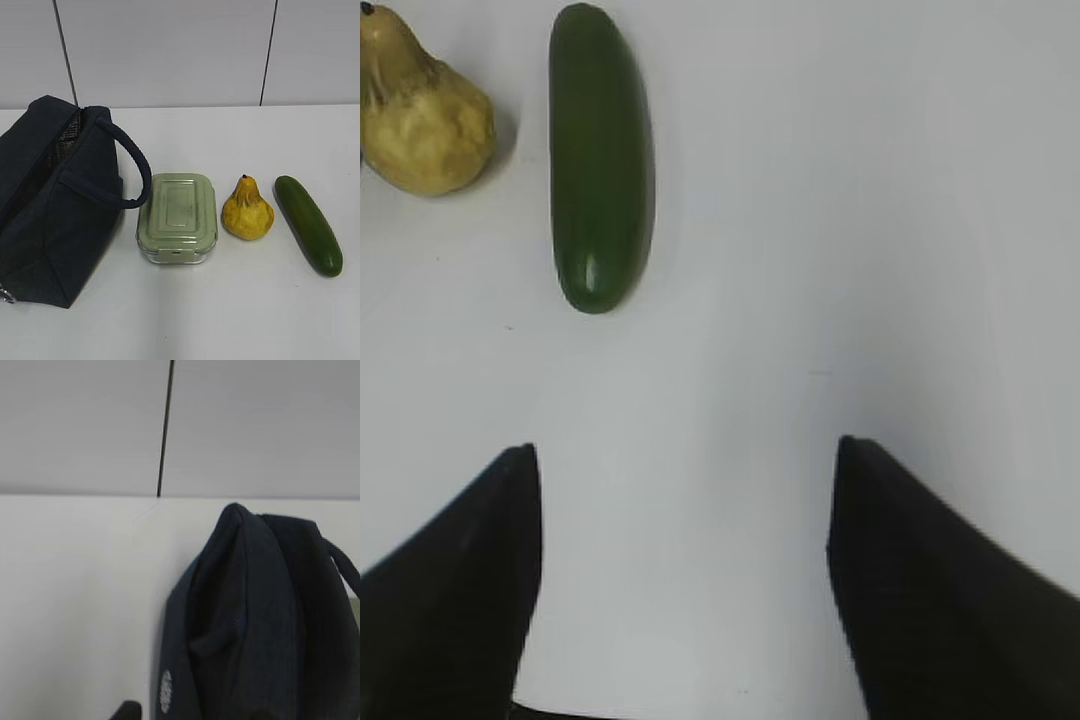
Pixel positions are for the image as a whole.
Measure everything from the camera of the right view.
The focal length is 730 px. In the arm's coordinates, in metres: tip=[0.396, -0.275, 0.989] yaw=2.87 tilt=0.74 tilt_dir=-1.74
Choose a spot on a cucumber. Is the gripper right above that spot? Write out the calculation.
Cucumber: pixel (600, 150)
Where the gripper would land: (721, 538)
Gap right in the image ~ -0.053 m
Gap up in the image ~ 0.177 m
Image right, in the arm's axes = (cos(yaw), sin(yaw)) = (cos(2.87), sin(2.87)) = (-0.963, 0.268)
Image up, in the arm's axes = (-sin(yaw), cos(yaw)) = (-0.268, -0.963)
Move = gap right * image right + gap up * image up = -0.053 * (-0.963, 0.268) + 0.177 * (-0.268, -0.963) = (0.004, -0.185) m
New position = tip + move = (0.396, -0.275) + (0.004, -0.185) = (0.400, -0.460) m
Distance to move = sqrt(0.004**2 + (-0.185)**2) = 0.185 m
Lined up (within 0.02 m)? 0.185 >= 0.02, so no
